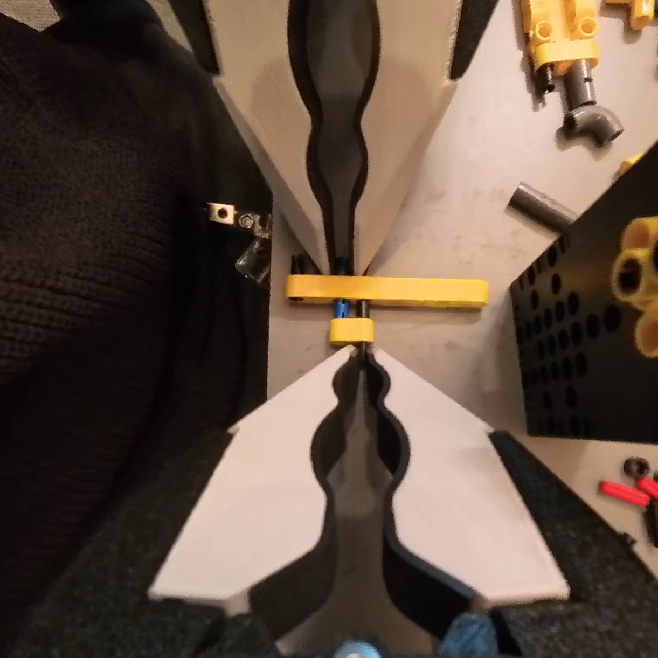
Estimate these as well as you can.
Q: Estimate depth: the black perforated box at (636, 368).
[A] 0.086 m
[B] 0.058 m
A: A
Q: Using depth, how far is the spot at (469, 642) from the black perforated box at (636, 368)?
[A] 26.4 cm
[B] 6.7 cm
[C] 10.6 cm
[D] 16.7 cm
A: B
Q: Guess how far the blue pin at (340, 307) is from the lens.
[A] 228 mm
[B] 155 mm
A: B
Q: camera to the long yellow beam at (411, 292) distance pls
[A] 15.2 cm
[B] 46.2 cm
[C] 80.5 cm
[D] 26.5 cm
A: A
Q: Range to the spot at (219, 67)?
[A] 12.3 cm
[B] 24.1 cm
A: A
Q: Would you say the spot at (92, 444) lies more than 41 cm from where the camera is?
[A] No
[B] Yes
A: A
